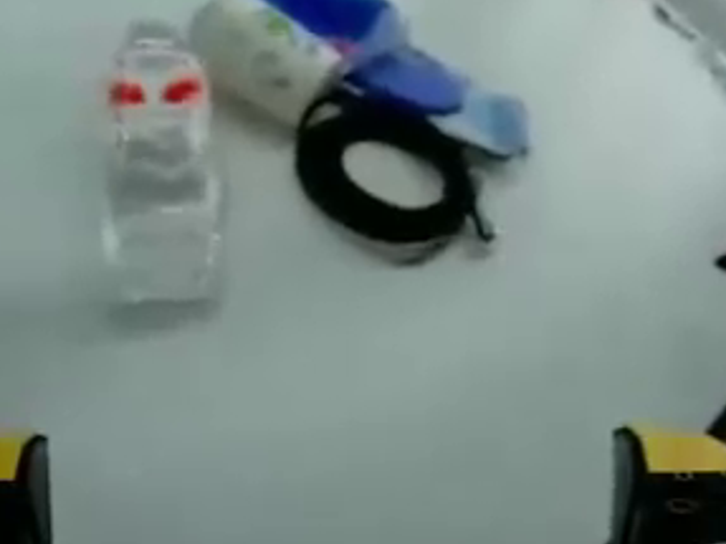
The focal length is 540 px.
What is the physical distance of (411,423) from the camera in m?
0.23

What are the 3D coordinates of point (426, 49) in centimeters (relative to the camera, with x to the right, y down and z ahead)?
(6.1, -20.4, 46.4)

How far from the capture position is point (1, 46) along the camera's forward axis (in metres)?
0.27

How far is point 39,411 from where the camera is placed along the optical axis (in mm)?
170

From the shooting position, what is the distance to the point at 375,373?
239 millimetres

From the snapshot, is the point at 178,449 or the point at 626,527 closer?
the point at 626,527

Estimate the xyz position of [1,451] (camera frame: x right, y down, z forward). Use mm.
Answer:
(-70, 38, 85)

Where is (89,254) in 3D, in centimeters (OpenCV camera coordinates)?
(-12.1, -0.6, 21.7)

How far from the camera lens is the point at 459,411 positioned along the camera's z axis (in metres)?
0.24

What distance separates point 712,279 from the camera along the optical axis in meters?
0.41

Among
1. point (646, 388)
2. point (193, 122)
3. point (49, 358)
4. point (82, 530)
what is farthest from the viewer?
point (646, 388)

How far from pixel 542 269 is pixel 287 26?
215 millimetres

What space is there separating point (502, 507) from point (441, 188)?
0.649 ft

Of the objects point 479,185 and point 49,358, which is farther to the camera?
point 479,185

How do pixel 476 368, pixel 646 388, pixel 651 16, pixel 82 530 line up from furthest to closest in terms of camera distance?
1. pixel 651 16
2. pixel 646 388
3. pixel 476 368
4. pixel 82 530

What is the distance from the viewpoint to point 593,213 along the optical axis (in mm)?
394

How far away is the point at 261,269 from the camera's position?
0.820 ft

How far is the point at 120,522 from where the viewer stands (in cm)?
16.0

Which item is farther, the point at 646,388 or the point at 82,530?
the point at 646,388

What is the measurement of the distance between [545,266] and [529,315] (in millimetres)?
46

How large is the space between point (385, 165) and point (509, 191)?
0.323 feet

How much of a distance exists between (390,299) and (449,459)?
0.09 m

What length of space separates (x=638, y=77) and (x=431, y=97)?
524mm
